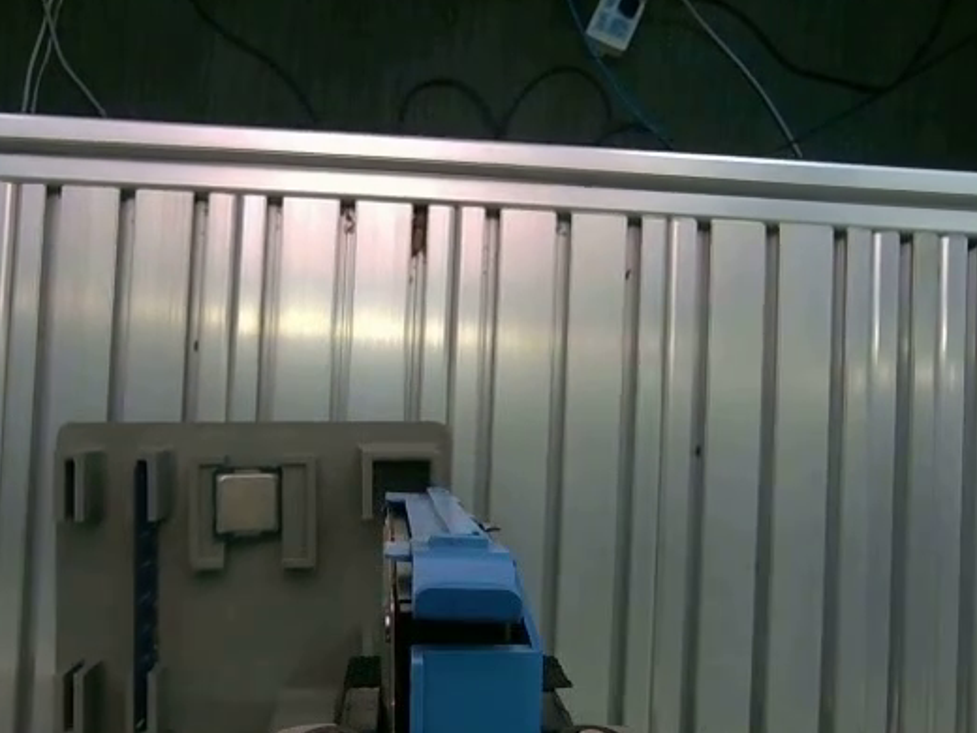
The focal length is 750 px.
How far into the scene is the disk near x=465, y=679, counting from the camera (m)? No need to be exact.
About 0.12 m.
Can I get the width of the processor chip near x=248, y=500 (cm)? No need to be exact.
About 3 cm.
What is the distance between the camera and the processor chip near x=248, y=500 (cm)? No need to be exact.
About 39 cm.
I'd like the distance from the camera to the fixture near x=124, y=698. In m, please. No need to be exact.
About 0.38 m.
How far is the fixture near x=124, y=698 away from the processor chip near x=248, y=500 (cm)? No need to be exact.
About 12 cm.
